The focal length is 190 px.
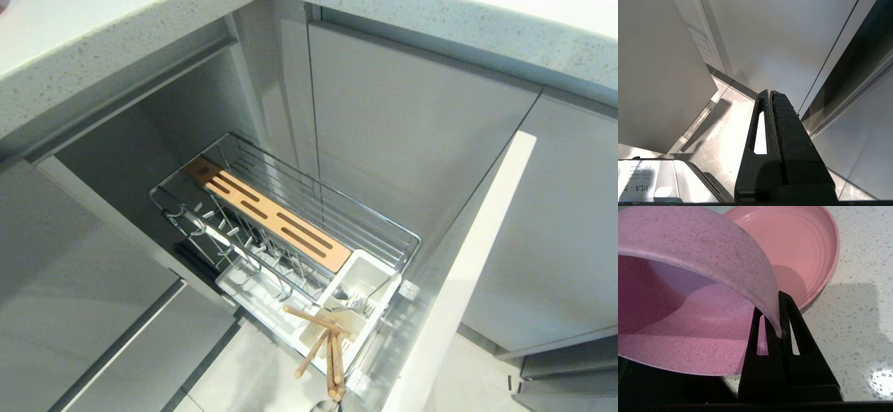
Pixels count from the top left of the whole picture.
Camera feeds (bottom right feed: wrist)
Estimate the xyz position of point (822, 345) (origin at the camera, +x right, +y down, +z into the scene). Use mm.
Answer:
(70, 39, 196)

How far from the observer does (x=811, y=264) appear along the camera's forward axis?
0.760 ft

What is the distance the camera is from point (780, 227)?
0.28 m

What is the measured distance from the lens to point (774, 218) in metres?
0.28

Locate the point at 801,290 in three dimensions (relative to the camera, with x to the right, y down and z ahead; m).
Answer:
(0.055, -0.022, 0.225)

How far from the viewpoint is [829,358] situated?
7.45 inches

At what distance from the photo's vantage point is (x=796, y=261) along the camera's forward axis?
0.24 meters

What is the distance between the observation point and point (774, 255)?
10.32 inches

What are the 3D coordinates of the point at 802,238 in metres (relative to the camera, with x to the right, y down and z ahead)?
(0.062, -0.095, 0.251)

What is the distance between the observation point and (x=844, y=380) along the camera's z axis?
177 millimetres

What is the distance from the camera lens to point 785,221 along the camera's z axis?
0.897 feet

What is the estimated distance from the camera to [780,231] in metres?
0.27

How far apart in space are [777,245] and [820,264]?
2.90 inches
